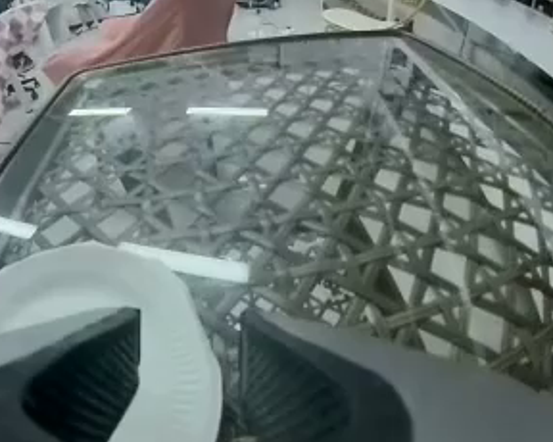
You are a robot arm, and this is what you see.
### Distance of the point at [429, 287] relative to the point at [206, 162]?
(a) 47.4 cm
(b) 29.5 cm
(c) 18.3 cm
c

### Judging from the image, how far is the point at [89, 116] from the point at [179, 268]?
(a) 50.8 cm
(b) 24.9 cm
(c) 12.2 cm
b

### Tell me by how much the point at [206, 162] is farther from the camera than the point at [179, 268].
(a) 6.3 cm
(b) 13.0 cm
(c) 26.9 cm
a

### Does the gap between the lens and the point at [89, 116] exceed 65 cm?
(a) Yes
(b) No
b

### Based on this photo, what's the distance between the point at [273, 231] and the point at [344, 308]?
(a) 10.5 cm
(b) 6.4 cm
b

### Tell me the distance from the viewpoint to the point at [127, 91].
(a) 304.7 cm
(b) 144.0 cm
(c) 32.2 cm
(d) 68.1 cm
c

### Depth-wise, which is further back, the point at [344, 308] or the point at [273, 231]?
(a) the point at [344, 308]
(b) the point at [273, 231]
b

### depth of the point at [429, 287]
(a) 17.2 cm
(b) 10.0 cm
a

